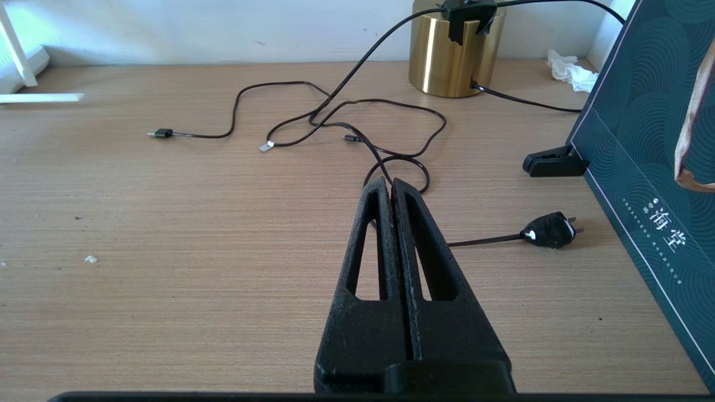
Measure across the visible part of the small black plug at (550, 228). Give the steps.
True span ≈ 3.2 cm
Edges: (544, 216), (559, 247)
Apparent span = √((559 − 544)² + (247 − 216)²) = 34 px
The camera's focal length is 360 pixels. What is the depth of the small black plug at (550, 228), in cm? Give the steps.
Distance from the camera = focal length × true span / apparent span = 360 × 3.2 / 34 = 33.9 cm
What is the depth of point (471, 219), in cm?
36.4
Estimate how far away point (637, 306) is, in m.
0.299
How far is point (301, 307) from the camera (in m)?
0.299
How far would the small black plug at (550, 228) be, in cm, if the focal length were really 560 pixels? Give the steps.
Distance from the camera = focal length × true span / apparent span = 560 × 3.2 / 34 = 52.7 cm
